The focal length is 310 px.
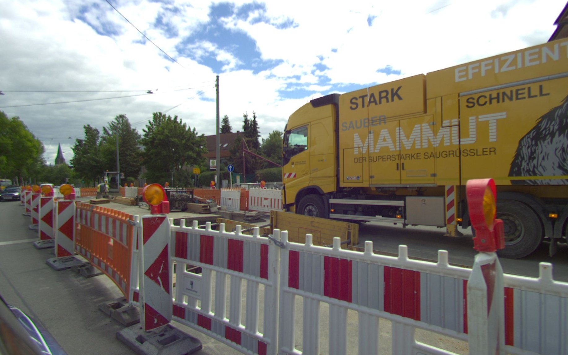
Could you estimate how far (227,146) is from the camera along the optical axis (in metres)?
59.3

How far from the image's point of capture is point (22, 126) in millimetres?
38724

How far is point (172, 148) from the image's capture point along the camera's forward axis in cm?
4120

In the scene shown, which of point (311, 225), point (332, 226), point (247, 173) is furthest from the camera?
point (247, 173)

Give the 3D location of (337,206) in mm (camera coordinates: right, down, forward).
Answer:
(1412, 748, 8194)

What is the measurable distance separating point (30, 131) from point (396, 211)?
50.1m

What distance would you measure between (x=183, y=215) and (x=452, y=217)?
9.12 meters

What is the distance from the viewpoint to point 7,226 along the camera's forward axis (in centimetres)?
1149

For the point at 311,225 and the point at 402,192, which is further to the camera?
the point at 311,225

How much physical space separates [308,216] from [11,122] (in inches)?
1809

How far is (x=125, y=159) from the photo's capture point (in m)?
64.7

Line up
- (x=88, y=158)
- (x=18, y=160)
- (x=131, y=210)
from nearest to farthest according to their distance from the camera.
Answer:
(x=131, y=210)
(x=18, y=160)
(x=88, y=158)

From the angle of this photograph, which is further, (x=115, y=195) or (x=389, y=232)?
(x=115, y=195)

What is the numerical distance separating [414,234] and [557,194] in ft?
10.4

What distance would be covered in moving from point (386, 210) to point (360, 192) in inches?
33.8

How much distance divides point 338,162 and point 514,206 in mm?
7266

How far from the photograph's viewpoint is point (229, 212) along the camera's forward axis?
12.1m

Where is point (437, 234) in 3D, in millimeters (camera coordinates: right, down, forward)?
(3861, 1409, 7789)

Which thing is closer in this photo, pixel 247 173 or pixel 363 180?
pixel 363 180

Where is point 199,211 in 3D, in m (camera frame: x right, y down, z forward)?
(-3.41, 1.31, 12.43)

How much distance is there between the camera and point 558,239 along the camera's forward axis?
17.7ft

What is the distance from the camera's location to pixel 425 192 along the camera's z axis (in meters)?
7.09

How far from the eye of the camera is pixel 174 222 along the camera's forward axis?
412 inches
